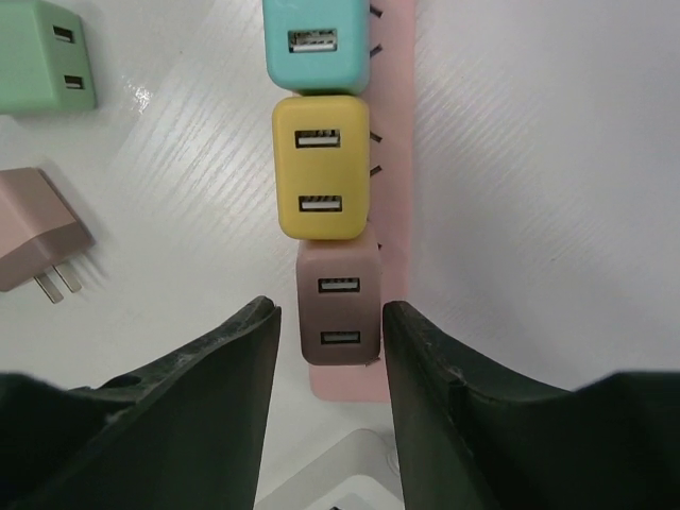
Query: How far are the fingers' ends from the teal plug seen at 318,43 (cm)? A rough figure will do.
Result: 8 cm.
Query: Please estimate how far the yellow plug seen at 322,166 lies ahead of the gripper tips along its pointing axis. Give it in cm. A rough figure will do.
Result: 1 cm.
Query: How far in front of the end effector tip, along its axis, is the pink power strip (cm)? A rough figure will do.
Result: 5 cm.
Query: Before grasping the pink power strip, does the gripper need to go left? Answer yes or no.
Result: No.
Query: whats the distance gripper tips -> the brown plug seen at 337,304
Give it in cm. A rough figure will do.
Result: 2 cm.
